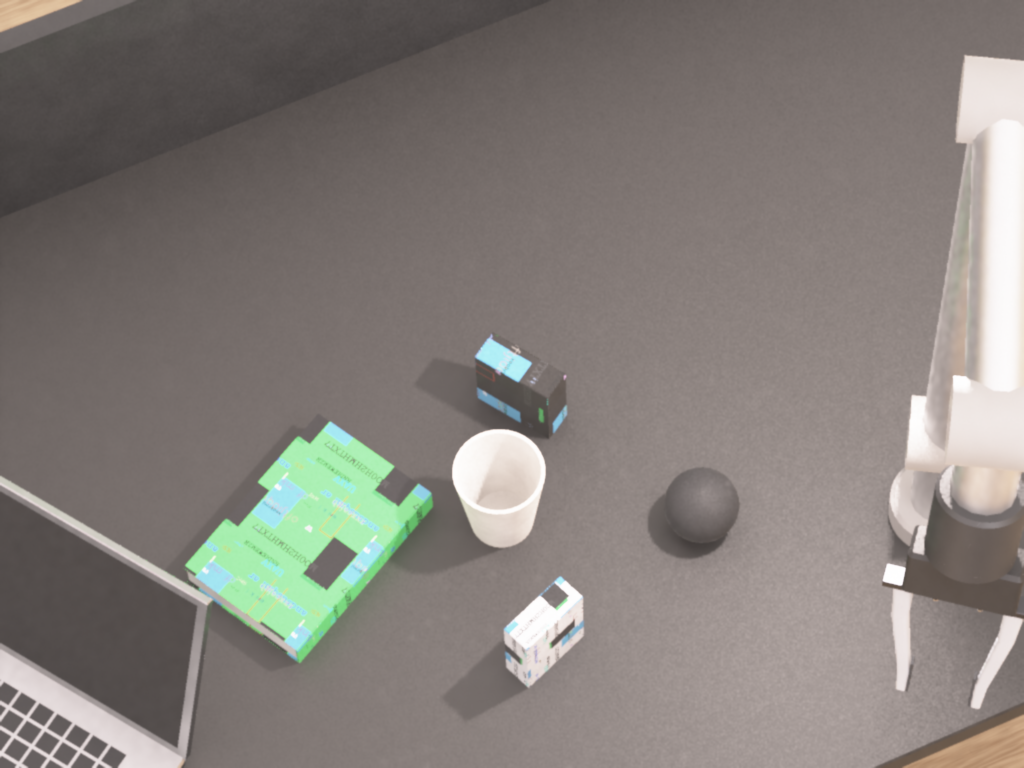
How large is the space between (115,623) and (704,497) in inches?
20.67

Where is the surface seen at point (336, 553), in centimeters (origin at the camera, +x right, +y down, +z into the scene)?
(-15.4, 14.9, 340.4)

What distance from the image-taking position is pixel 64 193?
11.819 ft

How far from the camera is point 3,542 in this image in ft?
10.779

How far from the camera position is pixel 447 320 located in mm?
3535

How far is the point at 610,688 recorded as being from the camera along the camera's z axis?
11.070 ft

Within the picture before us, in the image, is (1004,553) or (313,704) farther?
(313,704)

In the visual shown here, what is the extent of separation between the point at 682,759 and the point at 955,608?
27.9 centimetres

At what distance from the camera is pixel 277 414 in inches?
137.70

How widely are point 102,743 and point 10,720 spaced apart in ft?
0.276

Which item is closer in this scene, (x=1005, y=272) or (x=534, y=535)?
(x=1005, y=272)

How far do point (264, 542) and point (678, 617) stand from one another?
0.370 metres

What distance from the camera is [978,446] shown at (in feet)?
8.973

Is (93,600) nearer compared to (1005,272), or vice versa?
(1005,272)

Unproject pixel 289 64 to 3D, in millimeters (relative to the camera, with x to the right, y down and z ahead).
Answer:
(-206, -295, 3578)

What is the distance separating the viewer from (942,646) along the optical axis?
3.384m

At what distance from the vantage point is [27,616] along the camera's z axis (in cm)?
333.6

